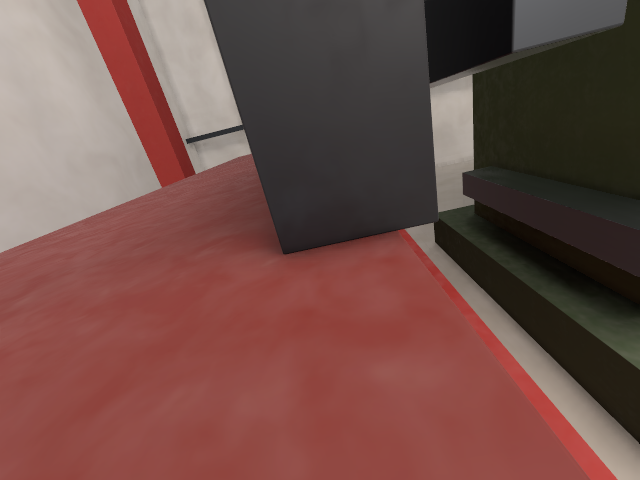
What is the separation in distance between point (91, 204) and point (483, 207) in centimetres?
263.2

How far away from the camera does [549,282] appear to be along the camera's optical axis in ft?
3.341

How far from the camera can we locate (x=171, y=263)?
0.255 m

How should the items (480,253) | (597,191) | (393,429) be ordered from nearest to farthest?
(393,429)
(597,191)
(480,253)

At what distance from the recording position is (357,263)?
17.5 cm

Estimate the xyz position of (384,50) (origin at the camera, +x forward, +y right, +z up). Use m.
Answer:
(0.162, 0.038, 0.111)

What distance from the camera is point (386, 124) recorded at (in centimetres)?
17.7

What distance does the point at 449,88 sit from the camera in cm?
358.1

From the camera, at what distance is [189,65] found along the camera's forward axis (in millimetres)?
3450

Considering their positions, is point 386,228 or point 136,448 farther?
point 386,228

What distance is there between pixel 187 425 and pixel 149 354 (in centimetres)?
5.8

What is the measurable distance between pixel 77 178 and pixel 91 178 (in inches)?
4.60

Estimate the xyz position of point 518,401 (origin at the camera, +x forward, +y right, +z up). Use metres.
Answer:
(0.079, 0.057, -0.047)

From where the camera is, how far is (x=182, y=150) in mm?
1677

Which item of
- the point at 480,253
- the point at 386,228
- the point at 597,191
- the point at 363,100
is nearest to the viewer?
the point at 363,100

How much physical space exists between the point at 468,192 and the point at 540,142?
15.10 inches

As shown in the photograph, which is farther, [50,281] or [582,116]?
[582,116]

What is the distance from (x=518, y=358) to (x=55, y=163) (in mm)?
2734

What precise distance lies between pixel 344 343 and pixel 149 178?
3.154 meters

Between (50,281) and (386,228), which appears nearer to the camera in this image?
(386,228)

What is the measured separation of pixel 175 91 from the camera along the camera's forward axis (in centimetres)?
355.8

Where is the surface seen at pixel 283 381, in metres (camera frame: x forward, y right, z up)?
(0.105, -0.014, -0.054)

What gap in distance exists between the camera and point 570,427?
323 mm
